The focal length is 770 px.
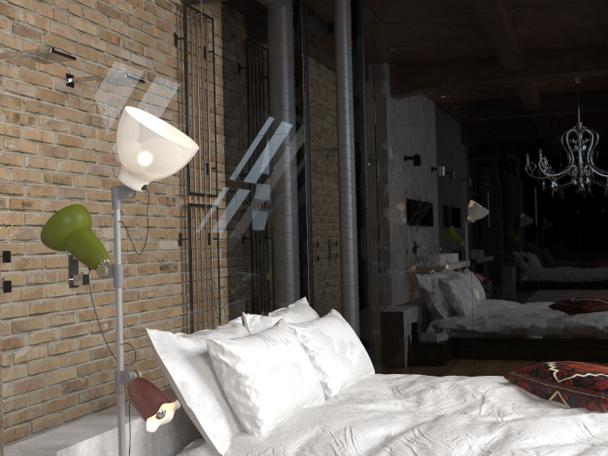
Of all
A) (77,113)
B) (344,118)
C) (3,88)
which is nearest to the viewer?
(3,88)

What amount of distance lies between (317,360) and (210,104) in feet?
4.57

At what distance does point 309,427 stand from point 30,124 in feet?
4.89

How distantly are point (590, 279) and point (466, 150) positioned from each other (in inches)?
50.6

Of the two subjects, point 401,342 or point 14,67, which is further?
point 401,342

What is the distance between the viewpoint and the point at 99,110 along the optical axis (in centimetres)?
307

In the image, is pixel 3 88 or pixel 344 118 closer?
pixel 3 88

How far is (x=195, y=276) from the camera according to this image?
3.75 meters

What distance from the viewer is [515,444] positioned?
8.82ft

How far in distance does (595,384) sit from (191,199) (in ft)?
6.57

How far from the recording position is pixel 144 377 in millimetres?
3310

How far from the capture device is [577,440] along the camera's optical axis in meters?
2.79

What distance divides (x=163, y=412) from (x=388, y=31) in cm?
419

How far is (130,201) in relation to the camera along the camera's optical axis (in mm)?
3254

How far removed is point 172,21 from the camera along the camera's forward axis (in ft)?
11.9

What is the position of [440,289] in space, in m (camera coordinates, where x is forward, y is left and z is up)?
(5.75, -1.03, -0.46)

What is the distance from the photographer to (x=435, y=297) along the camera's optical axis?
577 centimetres

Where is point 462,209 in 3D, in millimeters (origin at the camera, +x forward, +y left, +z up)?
(5701, -1181, 136)

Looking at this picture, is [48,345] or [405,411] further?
[405,411]

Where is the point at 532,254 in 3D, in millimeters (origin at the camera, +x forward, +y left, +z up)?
(5517, -1651, -189)

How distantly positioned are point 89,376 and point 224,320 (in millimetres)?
1130

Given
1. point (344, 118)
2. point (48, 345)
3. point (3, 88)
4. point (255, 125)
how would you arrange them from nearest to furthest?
1. point (3, 88)
2. point (48, 345)
3. point (255, 125)
4. point (344, 118)

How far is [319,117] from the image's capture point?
611 cm
